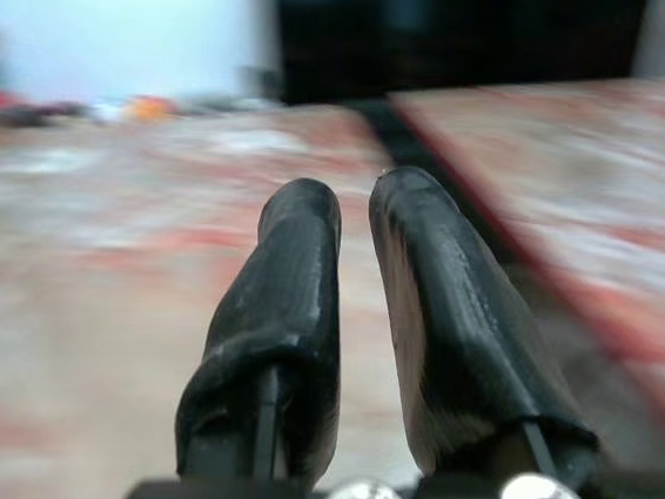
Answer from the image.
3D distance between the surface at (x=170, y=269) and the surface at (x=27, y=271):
12 centimeters
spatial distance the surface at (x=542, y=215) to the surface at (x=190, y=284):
30 centimeters
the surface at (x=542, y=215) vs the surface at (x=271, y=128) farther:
the surface at (x=271, y=128)
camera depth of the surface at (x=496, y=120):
79 centimeters
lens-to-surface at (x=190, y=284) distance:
34 centimeters
